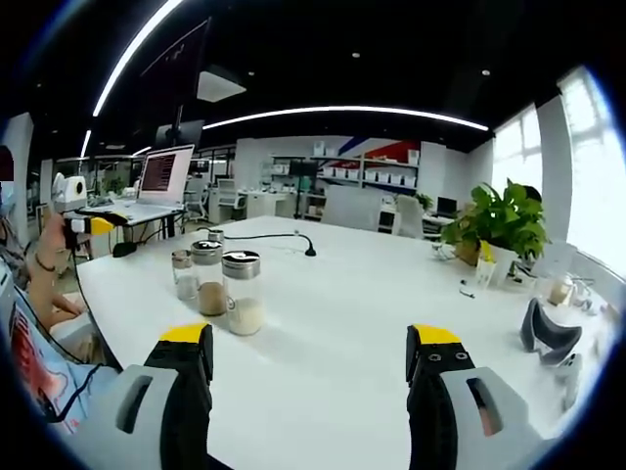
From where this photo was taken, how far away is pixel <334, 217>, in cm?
163.0
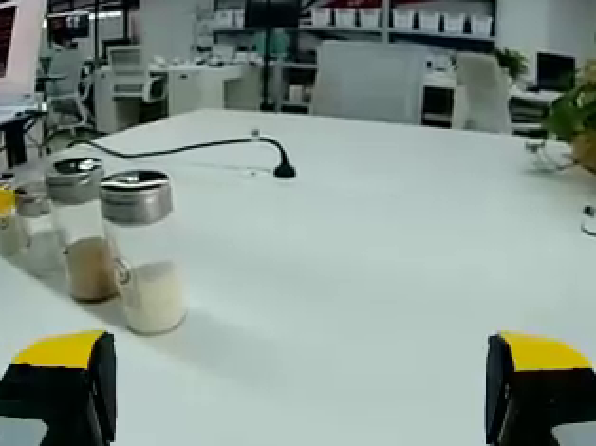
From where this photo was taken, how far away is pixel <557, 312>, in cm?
32.0
